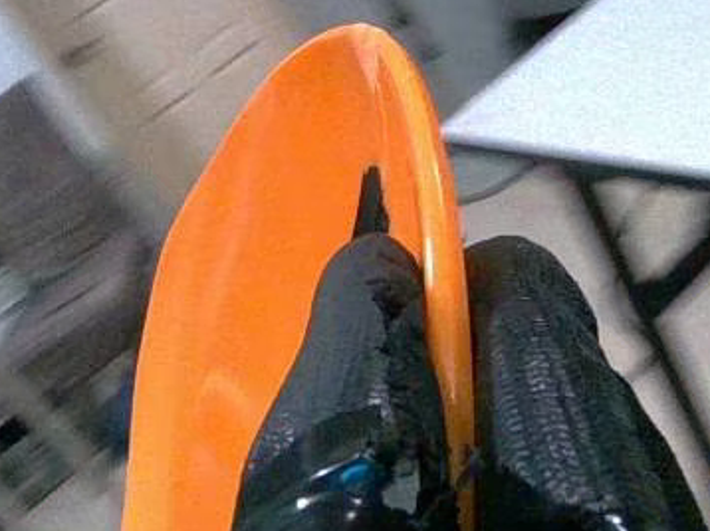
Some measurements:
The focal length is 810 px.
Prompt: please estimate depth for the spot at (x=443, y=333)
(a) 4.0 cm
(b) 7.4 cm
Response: b

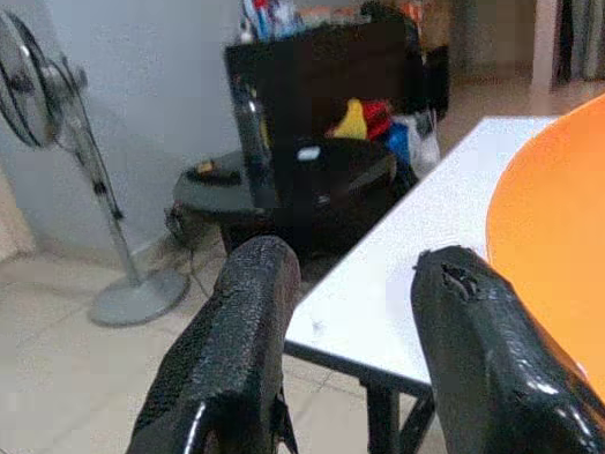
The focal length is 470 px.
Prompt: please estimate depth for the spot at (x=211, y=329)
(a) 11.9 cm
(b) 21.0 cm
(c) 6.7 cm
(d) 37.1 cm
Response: c

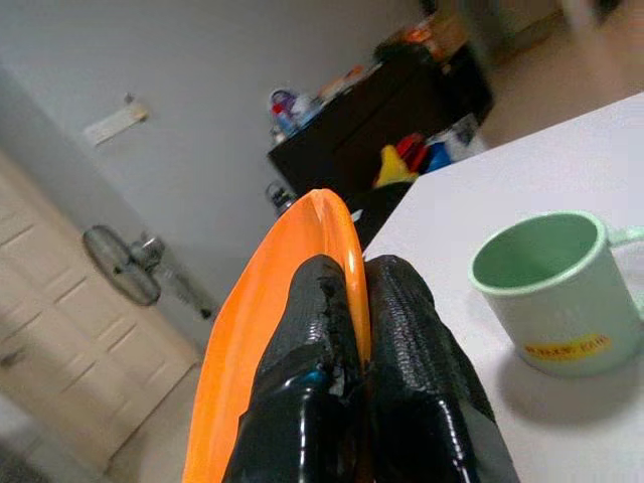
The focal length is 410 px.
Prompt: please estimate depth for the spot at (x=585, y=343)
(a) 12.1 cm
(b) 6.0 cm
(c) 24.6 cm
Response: c

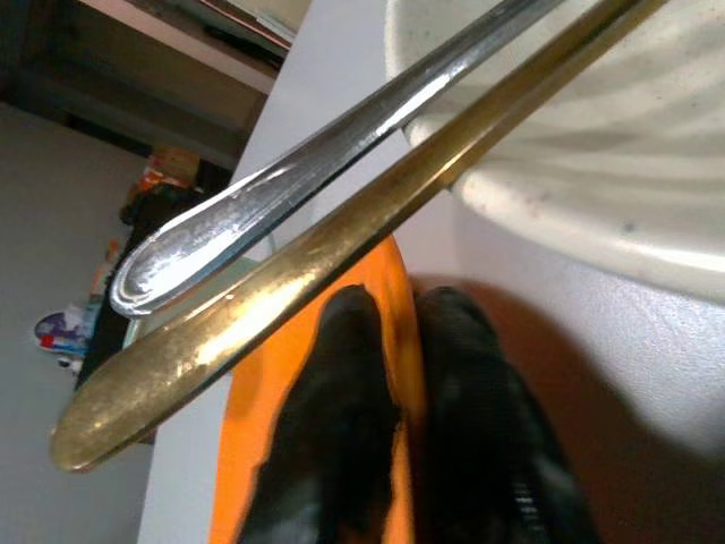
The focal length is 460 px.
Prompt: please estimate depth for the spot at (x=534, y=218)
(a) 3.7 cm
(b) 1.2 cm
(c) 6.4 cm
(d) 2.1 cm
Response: c

